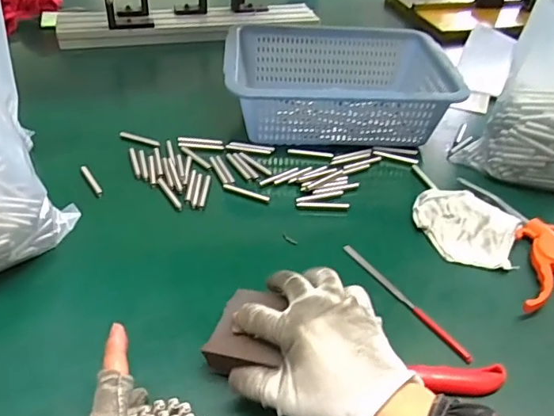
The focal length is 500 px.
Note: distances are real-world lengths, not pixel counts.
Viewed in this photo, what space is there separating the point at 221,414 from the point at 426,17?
1029 mm

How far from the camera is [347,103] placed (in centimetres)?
70.7

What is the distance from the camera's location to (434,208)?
0.549 meters

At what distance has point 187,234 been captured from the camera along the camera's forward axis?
1.730 ft

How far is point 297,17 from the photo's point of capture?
1025 millimetres

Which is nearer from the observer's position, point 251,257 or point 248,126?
point 251,257

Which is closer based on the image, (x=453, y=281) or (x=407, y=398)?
(x=407, y=398)

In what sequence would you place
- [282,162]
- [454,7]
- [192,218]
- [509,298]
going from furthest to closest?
[454,7] → [282,162] → [192,218] → [509,298]

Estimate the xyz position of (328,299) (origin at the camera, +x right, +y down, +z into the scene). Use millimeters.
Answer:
(37, 66, 362)

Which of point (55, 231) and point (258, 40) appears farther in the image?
point (258, 40)

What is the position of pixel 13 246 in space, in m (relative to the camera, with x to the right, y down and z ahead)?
(-0.232, 0.033, 0.439)

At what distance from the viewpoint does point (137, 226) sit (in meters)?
0.531

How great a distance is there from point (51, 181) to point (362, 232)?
0.359 metres

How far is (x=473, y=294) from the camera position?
1.573 ft

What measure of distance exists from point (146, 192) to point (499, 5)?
3.215 ft

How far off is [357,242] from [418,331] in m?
0.114

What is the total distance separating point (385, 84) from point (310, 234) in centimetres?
37.8

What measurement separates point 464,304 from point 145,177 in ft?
1.232

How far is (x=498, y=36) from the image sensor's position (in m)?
1.002

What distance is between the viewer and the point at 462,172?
677mm

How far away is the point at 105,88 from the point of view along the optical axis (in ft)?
2.929

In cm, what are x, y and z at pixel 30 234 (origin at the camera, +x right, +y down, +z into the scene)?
(-22.2, 2.4, 44.9)

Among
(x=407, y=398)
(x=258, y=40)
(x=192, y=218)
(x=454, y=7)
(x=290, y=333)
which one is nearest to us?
(x=407, y=398)
